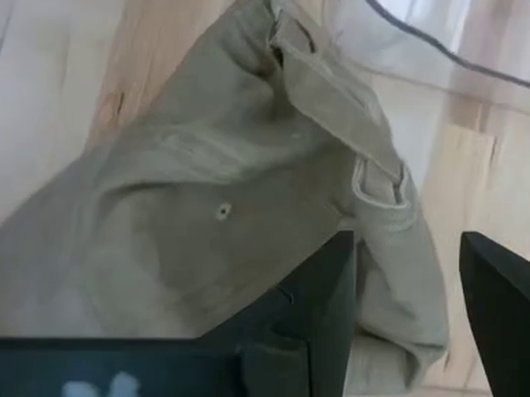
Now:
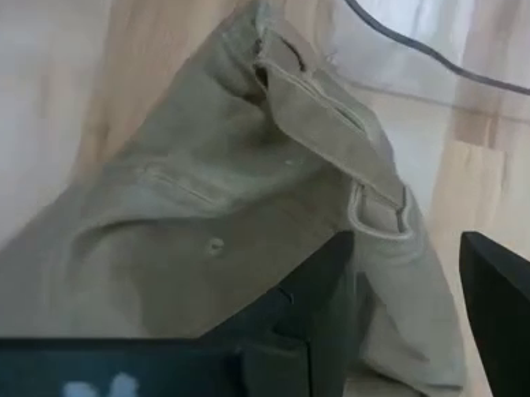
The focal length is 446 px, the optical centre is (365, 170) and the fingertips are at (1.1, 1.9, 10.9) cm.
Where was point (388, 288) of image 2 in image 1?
[384, 252]
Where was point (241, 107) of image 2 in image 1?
[252, 82]
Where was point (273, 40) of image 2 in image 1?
[288, 21]
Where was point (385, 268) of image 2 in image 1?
[382, 234]
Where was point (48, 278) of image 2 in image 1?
[73, 233]
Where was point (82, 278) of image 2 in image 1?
[104, 235]
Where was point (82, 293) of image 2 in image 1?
[104, 249]
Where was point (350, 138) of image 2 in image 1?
[356, 117]
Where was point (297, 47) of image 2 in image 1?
[308, 28]
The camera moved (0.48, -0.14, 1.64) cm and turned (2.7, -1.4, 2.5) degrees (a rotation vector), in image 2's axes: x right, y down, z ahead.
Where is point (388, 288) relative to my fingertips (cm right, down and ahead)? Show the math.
Same point in image 1: (384, 252)
Lens distortion: small
Without the rotation = (384, 252) rotated by (-2.7, 1.4, -2.5) degrees = (399, 273)
Parallax in y = 273 - 288 = -15 px
Pixels from centre = 273 - 170 = 103 px
Depth = (focal length × move down - pixels from centre × move ahead) / parallax = (446 × (-0.14) - 103 × 1.64) / (-15) = (-62.44 - 168.92) / (-15) = -231.36 / (-15) = 15.4 cm
Right of the camera = (x - centre x) × depth / focal length = (388 - 365) × 15.4 / 446 = 0.8 cm
Down from the camera = (y - centre y) × depth / focal length = (288 - 170) × 15.4 / 446 = 4.1 cm
From the fingertips = (right, down, depth) - fingertips = (0.8, 4.1, 15.4) - (1.1, 1.9, 10.9) = (-0.3, 2.2, 4.5) cm
Between the fingers? no
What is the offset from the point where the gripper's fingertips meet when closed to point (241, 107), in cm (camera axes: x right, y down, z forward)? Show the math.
Same point in image 1: (252, 82)
Lens distortion: small
Without the rotation = (252, 82) rotated by (-2.7, 1.4, -2.5) degrees = (261, 109)
Parallax in x = 261 - 241 = 20 px
Pixels from centre = 261 - 365 = -104 px
Depth = (focal length × move right - pixels from centre × move ahead) / parallax = (446 × 0.48 - (-104) × 1.64) / 20 = (214.08 - (-170.56)) / 20 = 384.64 / 20 = 19.2 cm
Right of the camera = (x - centre x) × depth / focal length = (241 - 365) × 19.2 / 446 = -5.3 cm
Down from the camera = (y - centre y) × depth / focal length = (107 - 170) × 19.2 / 446 = -2.7 cm
From the fingertips = (right, down, depth) - fingertips = (-5.3, -2.7, 19.2) - (1.1, 1.9, 10.9) = (-6.4, -4.6, 8.3) cm
Between the fingers? no
